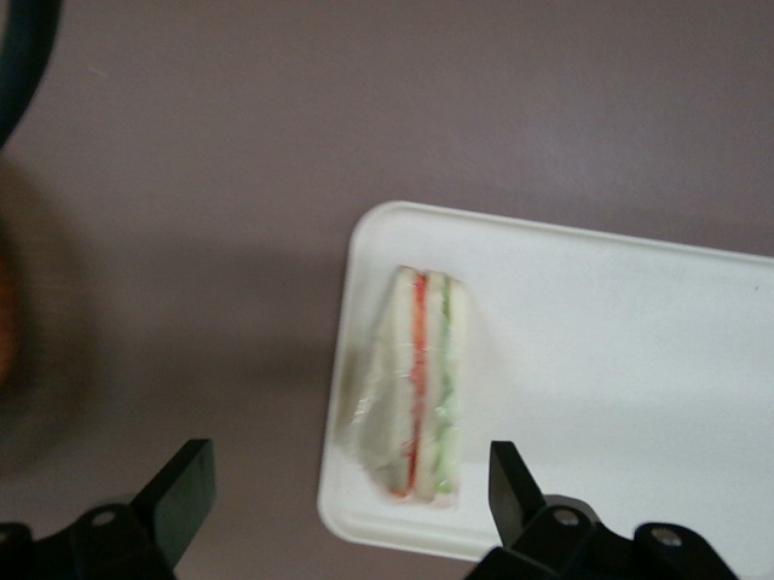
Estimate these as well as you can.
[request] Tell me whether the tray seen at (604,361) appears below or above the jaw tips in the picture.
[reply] Above.
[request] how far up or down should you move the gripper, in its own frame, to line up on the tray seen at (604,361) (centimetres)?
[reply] Down by 2.4 cm.
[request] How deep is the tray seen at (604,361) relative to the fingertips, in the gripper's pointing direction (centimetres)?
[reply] 17.3 cm.
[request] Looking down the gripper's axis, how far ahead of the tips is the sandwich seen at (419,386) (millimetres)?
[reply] 122 mm.
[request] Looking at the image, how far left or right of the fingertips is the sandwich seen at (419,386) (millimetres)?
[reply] Right by 30 mm.
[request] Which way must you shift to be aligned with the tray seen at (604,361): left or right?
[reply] Right.
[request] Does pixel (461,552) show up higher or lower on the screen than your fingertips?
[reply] Lower.
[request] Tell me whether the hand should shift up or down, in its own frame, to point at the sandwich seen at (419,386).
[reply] Down.
